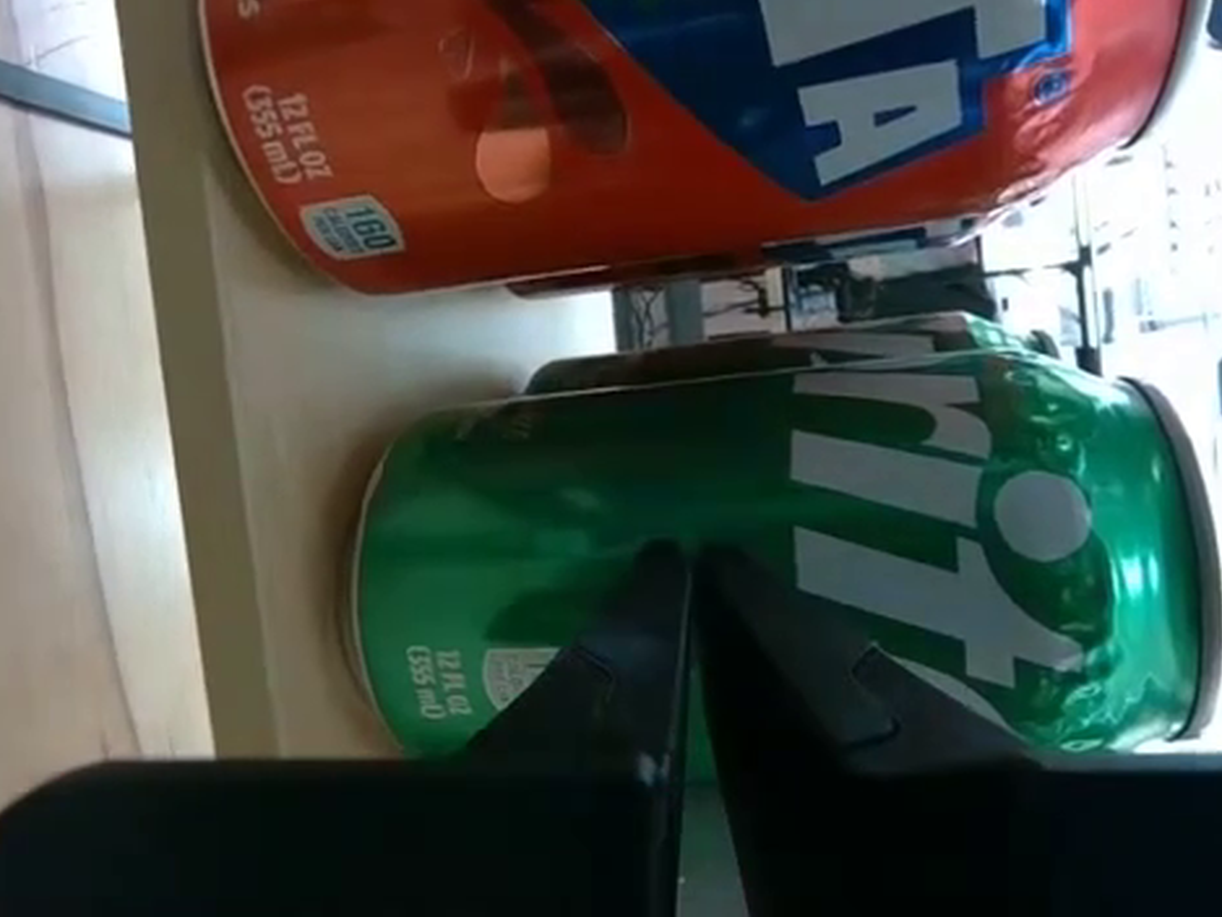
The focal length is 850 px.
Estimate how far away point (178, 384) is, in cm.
11.8
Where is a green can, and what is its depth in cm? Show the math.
Position in the image: (960, 488)
Edge pixels: (352, 556), (1214, 549)
Apparent size = √((1214 − 352)² + (556 − 549)²) = 862 px
Actual size ≈ 12.0 cm
Depth = focal length × actual size / apparent size = 850 × 12.0 / 862 = 11.8 cm
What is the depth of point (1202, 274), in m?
3.547
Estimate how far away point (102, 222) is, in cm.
26.8
